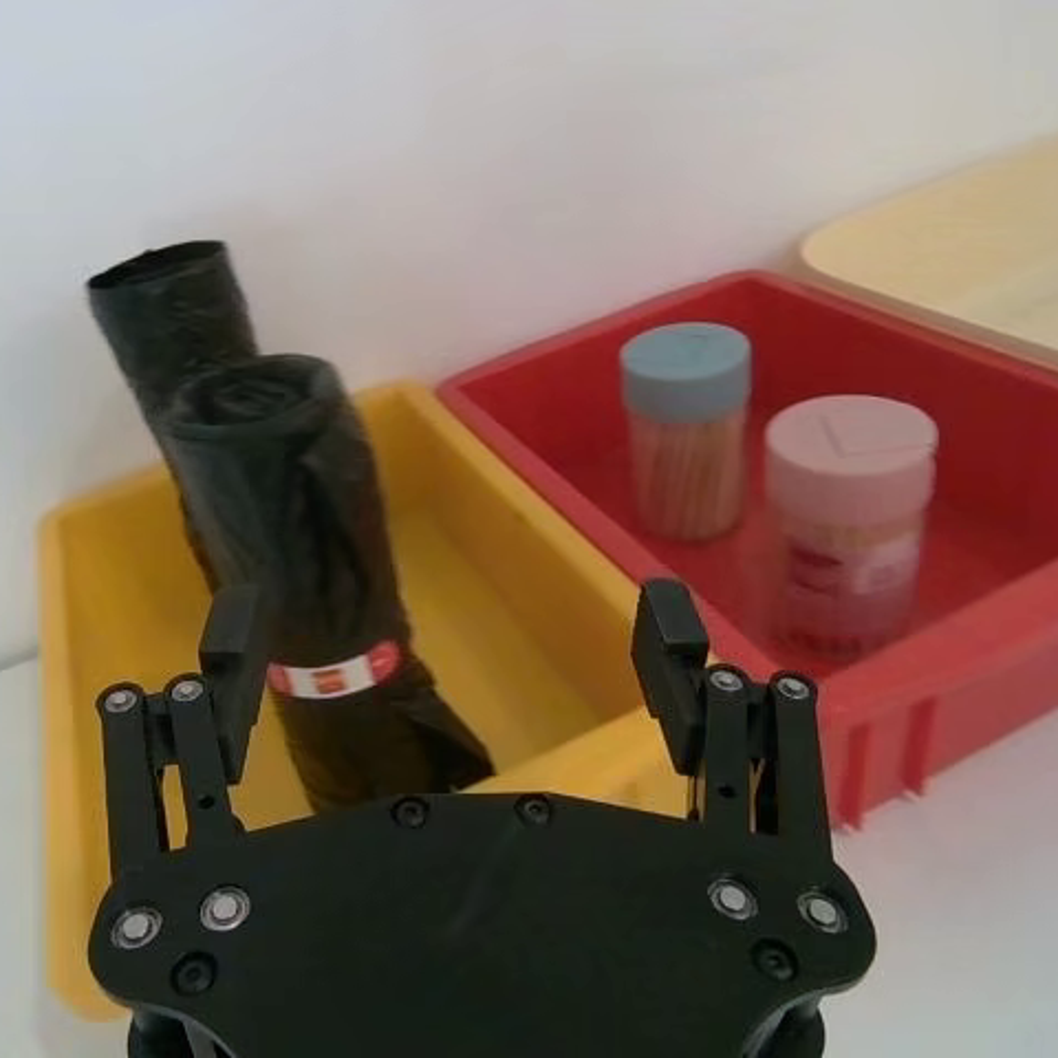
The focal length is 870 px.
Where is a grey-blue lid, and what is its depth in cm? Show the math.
Location: (682, 369)
Opposite edges: (624, 372), (750, 372)
Span in pixels = 750 - 624 = 126 px
Physical span: about 4.8 cm
Depth = focal length * physical span / span in pixels = 870 * 4.8 / 126 = 33.1 cm
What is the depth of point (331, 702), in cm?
22.1
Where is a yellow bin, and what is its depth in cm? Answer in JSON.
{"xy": [521, 611], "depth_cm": 34.9}
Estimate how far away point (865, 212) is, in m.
0.458
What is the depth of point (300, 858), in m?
0.114
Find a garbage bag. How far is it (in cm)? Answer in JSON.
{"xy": [265, 439], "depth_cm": 17.9}
